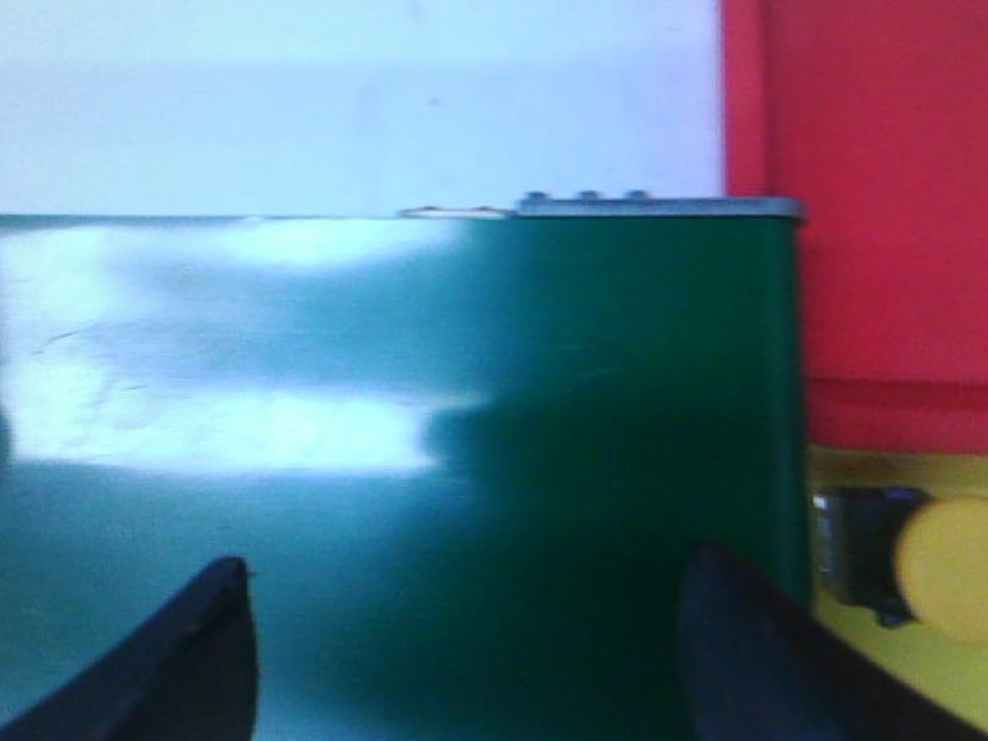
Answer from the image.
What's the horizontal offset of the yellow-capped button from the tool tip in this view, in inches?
5.0 to the right
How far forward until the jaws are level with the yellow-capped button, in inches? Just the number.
4.1
